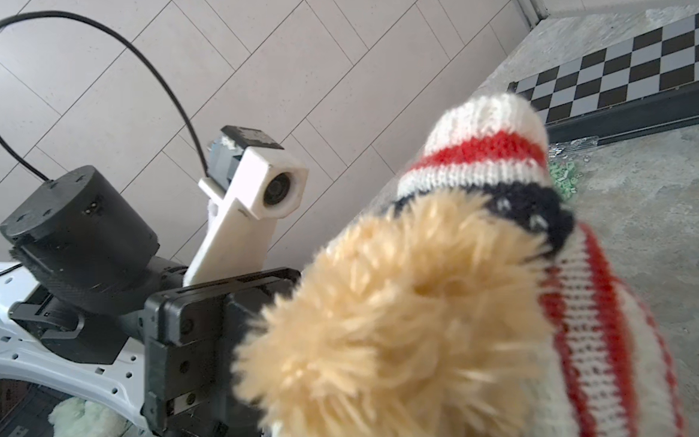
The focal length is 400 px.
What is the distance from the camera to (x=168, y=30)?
62.2cm

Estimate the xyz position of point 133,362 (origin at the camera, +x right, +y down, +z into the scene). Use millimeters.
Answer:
(-234, 145, 436)

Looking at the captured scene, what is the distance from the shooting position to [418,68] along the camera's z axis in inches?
29.53

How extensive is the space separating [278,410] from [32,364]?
1.511 ft

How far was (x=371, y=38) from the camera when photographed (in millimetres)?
710

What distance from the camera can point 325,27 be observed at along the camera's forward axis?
68.4cm

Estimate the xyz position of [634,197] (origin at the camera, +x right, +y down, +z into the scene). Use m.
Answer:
(0.272, -0.019, 0.392)

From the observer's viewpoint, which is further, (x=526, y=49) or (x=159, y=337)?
(x=526, y=49)

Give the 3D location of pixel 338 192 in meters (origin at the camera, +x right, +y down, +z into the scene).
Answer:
(-0.023, -0.046, 0.778)

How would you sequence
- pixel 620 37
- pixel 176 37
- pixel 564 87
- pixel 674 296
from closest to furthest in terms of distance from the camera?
pixel 674 296 → pixel 564 87 → pixel 620 37 → pixel 176 37

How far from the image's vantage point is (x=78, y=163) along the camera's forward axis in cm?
64.3

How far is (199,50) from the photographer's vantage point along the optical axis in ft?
2.105

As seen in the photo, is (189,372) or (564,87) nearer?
(189,372)

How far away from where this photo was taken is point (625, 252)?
365mm

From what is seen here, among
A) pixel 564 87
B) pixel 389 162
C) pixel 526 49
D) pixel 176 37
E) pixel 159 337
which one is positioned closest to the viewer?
pixel 159 337

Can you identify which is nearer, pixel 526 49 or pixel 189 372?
pixel 189 372

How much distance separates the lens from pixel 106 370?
0.425 metres

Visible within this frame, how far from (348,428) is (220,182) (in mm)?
172

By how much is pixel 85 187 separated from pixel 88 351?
125 mm

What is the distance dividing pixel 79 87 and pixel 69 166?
0.120 meters

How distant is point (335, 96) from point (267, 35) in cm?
14.8

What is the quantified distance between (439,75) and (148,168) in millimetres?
546

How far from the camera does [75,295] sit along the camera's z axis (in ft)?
0.827
